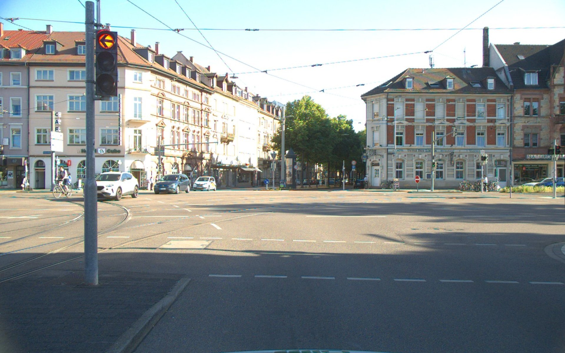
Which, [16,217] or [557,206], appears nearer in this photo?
[16,217]

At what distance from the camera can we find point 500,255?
9.26 meters

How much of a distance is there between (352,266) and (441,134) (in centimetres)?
5421

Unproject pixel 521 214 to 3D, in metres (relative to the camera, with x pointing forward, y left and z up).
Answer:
(18.17, -8.95, -1.48)

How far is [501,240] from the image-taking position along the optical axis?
37.2ft

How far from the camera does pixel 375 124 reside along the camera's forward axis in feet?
194

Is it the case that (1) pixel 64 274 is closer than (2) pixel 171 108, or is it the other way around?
(1) pixel 64 274

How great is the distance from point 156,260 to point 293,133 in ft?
199

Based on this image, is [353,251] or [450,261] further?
[353,251]

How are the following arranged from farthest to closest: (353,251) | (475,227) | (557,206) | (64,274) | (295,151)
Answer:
(295,151), (557,206), (475,227), (353,251), (64,274)

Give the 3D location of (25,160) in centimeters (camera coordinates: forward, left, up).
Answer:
(5616, 3089, 147)

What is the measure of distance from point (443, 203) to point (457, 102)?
125 feet

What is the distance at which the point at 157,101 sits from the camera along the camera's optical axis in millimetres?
60540

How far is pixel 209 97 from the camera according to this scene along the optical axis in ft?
248

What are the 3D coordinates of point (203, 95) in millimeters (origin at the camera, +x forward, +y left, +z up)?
(73524, 12958, 11477)

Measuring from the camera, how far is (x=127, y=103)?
57.1m

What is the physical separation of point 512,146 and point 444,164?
857 centimetres

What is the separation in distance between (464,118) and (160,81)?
38539 millimetres

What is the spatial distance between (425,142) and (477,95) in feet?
27.7

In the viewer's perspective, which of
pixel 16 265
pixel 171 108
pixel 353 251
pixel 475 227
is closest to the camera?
pixel 16 265

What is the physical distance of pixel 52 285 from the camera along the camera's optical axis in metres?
6.10

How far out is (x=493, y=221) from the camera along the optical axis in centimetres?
1561

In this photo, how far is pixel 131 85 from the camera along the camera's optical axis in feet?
188
